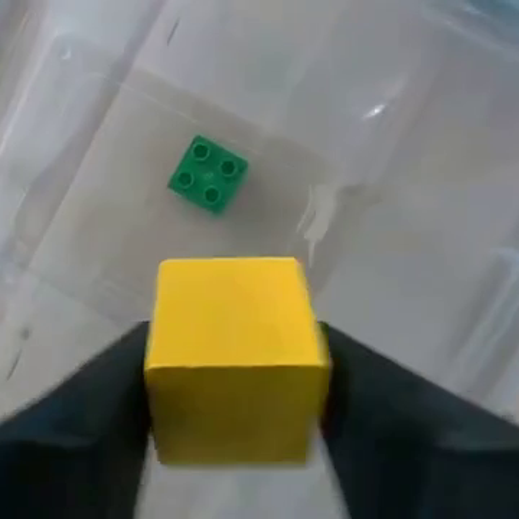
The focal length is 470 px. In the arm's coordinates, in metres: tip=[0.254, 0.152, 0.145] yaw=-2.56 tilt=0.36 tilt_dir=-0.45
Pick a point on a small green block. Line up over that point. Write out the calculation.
Small green block: at (208, 172)
Going straight down, the gripper lands at: (236, 344)
Error right in the picture ≈ -0.030 m
Error up in the picture ≈ 0.062 m
Picture right, in the arm's axes = (cos(yaw), sin(yaw)) = (cos(-2.56), sin(-2.56)) = (-0.836, -0.549)
Picture up, in the arm's axes = (-sin(yaw), cos(yaw)) = (0.549, -0.836)
Move = error right × picture right + error up × picture up = -0.030 × (-0.836, -0.549) + 0.062 × (0.549, -0.836) = (0.059, -0.035) m
Target = tip + move = (0.254, 0.152) + (0.059, -0.035) = (0.313, 0.117) m
Distance to move = √(0.059² + (-0.035)²) = 0.069 m
Lined up before moving (within 0.02 m)? 0.069 ≥ 0.02, so no
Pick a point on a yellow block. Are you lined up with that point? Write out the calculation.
Yellow block: at (237, 353)
Going straight down, the gripper lands at: (236, 344)
Error right in the picture ≈ 0.003 m
Error up in the picture ≈ 0.005 m
Picture right, in the arm's axes = (cos(yaw), sin(yaw)) = (cos(-2.56), sin(-2.56)) = (-0.836, -0.549)
Picture up, in the arm's axes = (-sin(yaw), cos(yaw)) = (0.549, -0.836)
Move = error right × picture right + error up × picture up = 0.003 × (-0.836, -0.549) + 0.005 × (0.549, -0.836) = (0.000, -0.006) m
Target = tip + move = (0.254, 0.152) + (0.000, -0.006) = (0.254, 0.146) m
Distance to move = √(0.000² + (-0.006)²) = 0.006 m
Lined up (within 0.02 m)? 0.006 < 0.02, so yes
